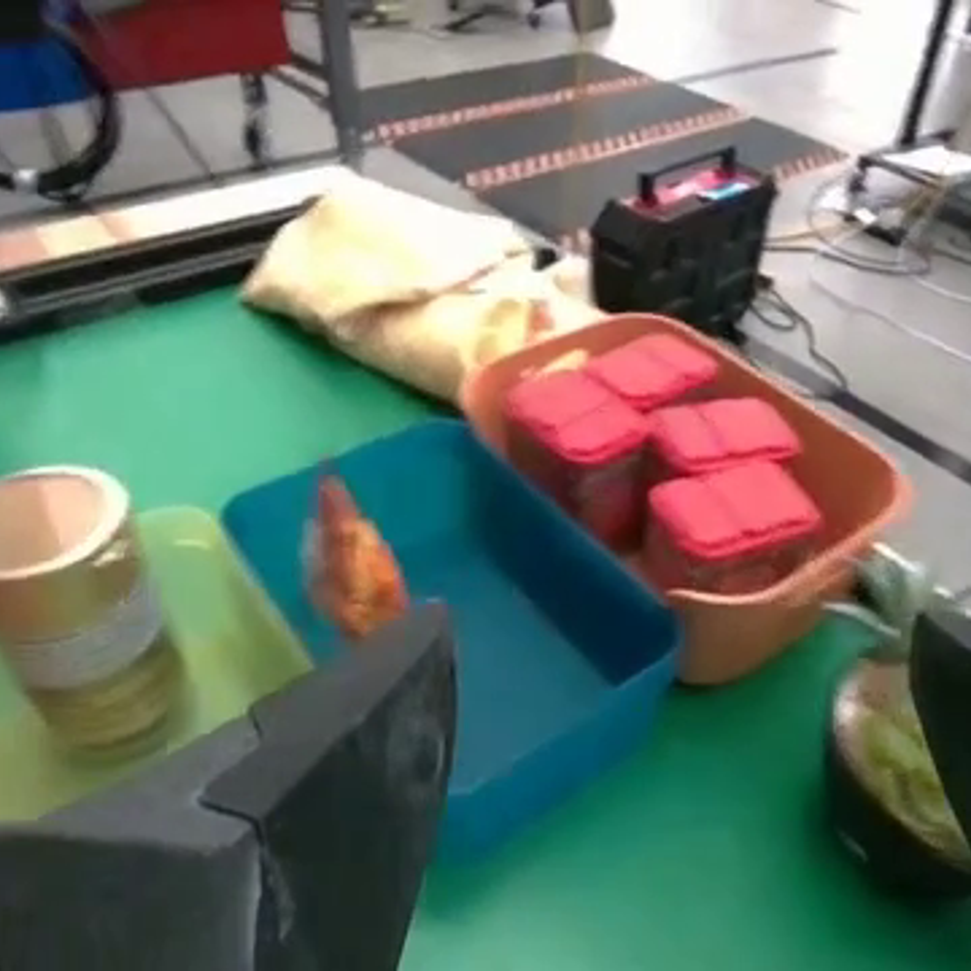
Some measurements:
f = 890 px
**Find the gripper displacement, left-right and up-down in the camera view, that aligns it with the potted plant. Report lengths in cm. Return JSON. Count right and down as positive.**
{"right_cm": 8.7, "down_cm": 15.4}

**Along the approach direction, how far must the gripper still advance to reach the potted plant? Report lengths in cm. Return JSON.**
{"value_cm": 15.1}

**Question for the scene: gripper goes 10 centimetres ahead in its facing direction — is the blue tray at column 565, row 629 still beyond it? Return JSON.**
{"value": true}

**What's the forward offset of the tan cylinder from the fingertips along the tool axis? Report lengths in cm. Return JSON.**
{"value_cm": 18.0}

**Q: lateral offset of the tan cylinder from the end effector's fingertips. Report lengths in cm. Return JSON. Positive means right.**
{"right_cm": -20.7}

**distance left right from fingers to the blue tray at column 565, row 629? Report lengths in cm. Return JSON. Count right as positive.**
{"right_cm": -3.1}

